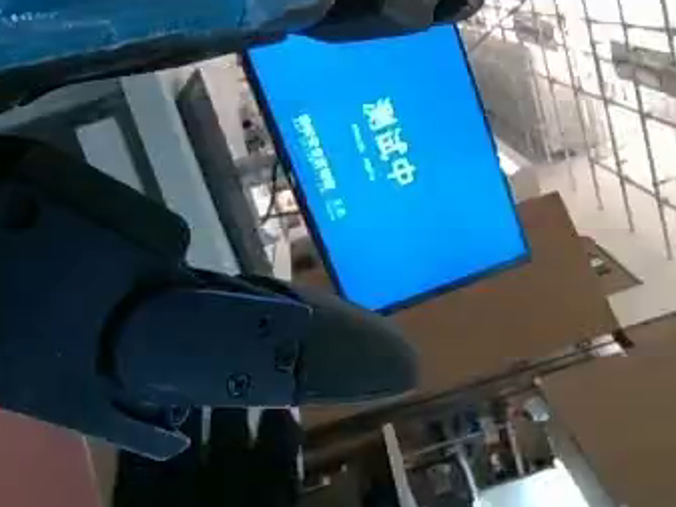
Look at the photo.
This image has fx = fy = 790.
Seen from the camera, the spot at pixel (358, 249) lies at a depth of 134.0 cm.
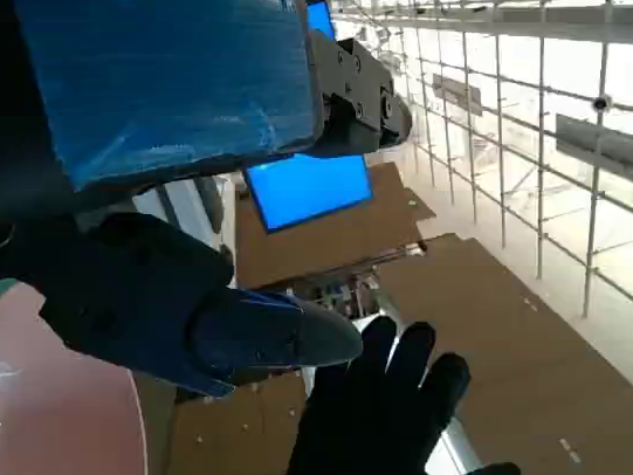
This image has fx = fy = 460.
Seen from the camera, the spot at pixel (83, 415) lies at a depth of 31.3 cm.
